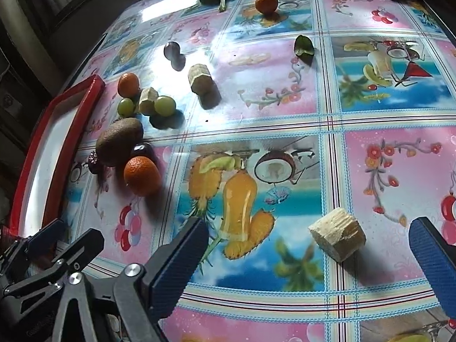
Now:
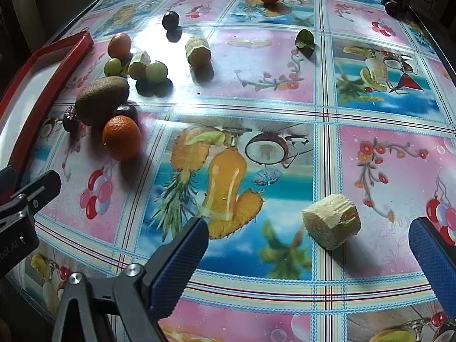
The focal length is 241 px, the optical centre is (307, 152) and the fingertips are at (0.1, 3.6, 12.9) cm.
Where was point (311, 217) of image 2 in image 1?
[315, 234]
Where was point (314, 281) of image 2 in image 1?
[326, 292]
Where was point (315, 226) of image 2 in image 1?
[321, 241]
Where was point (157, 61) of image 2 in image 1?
[163, 96]
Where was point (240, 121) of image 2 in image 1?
[248, 143]
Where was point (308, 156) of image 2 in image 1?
[315, 170]
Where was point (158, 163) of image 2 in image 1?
[178, 193]
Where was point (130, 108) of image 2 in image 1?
[145, 146]
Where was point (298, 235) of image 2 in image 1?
[310, 248]
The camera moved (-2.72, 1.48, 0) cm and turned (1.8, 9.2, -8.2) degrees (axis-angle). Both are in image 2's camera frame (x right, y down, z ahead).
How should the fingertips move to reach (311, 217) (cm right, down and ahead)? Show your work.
In image 1: (315, 234)
Lens distortion: small
With the camera's turn undone = (315, 234) rotated by (-1.8, -9.2, 8.2) degrees = (263, 241)
Parallax in x = 263 - 311 = -48 px
Pixels from centre = 263 - 307 = -44 px
Depth = (focal length * move right - pixels from centre * move ahead) / parallax = (241 * (-2.72) - (-44) * 0) / (-48) = (-655.52 - 0) / (-48) = -655.52 / (-48) = 13.7 cm
Right of the camera = (x - centre x) * depth / focal length = (311 - 307) * 13.7 / 241 = 0.2 cm
Down from the camera = (y - centre y) * depth / focal length = (217 - 152) * 13.7 / 241 = 3.7 cm
From the fingertips = (right, down, depth) - fingertips = (0.2, 3.7, 13.7) - (0.1, 3.6, 12.9) = (0.1, 0.1, 0.8) cm
Is that point where the fingertips would close? maybe
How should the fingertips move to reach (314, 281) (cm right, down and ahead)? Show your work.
In image 1: (326, 292)
Lens distortion: significant, but it mostly cancels in the depth
With the camera's turn undone = (326, 292) rotated by (-1.8, -9.2, 8.2) degrees = (266, 302)
Parallax in x = 266 - 314 = -48 px
Pixels from centre = 266 - 307 = -41 px
Depth = (focal length * move right - pixels from centre * move ahead) / parallax = (241 * (-2.72) - (-41) * 0) / (-48) = (-655.52 - 0) / (-48) = -655.52 / (-48) = 13.7 cm
Right of the camera ~ 0.4 cm
Down from the camera ~ 8.2 cm
From the fingertips = (right, down, depth) - fingertips = (0.4, 8.2, 13.7) - (0.1, 3.6, 12.9) = (0.3, 4.6, 0.8) cm
Is that point where the fingertips would close? no
